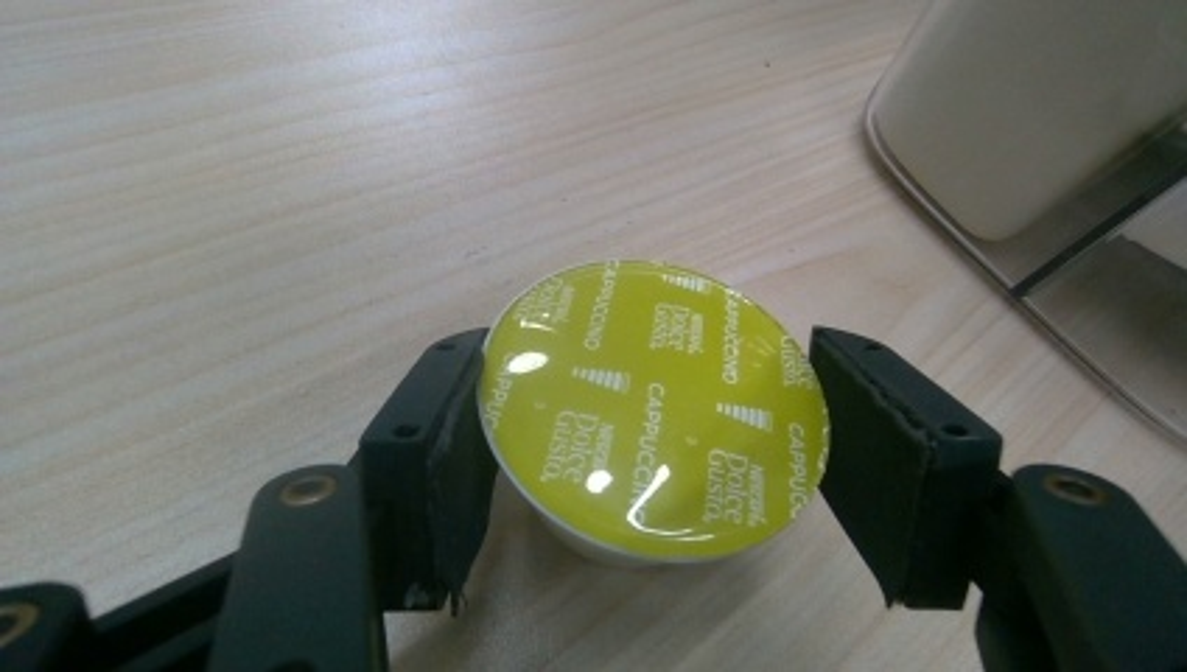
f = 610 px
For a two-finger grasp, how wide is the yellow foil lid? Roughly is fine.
I'd say 5cm.
